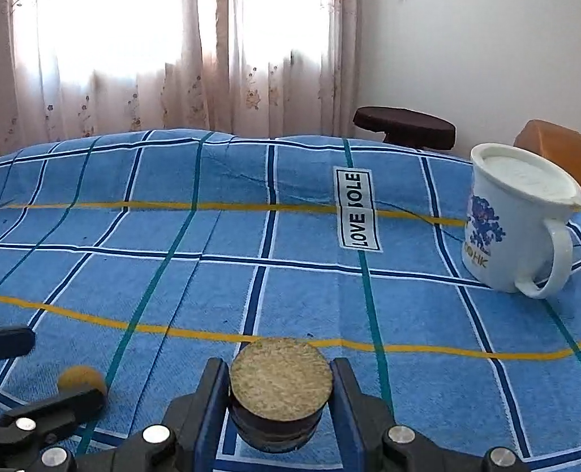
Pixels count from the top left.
Q1. Determine whether the spot at pixel (417,153) is positioned farther from the camera than the spot at pixel (279,317). (yes/no)
A1. Yes.

Q2. Based on this photo, what's the distance between the spot at pixel (138,267) and the spot at pixel (487,252)? In inches, please. A rough figure will do.
A2. 11 inches.

Q3. How far back from the lens is the spot at pixel (351,117)? In inches, please. A rough figure will do.
A3. 91 inches.

Q4. How far is the spot at pixel (304,27) away from the spot at pixel (417,153)? In inches, please. A rough figure will do.
A4. 72 inches.

Q5. Range to the spot at pixel (264,408)? In inches, please. A rough figure will do.
A5. 4 inches.

Q6. Find the depth of the spot at pixel (304,27). In inches, please. A rough figure will do.
A6. 70 inches.

Q7. Distance, the spot at pixel (264,408) to the spot at pixel (279,317)? In inches, please. A rough figure will do.
A7. 4 inches.

Q8. So how far away from us is the spot at pixel (138,267) in this picture? In inches, please. A rough figure will do.
A8. 10 inches.

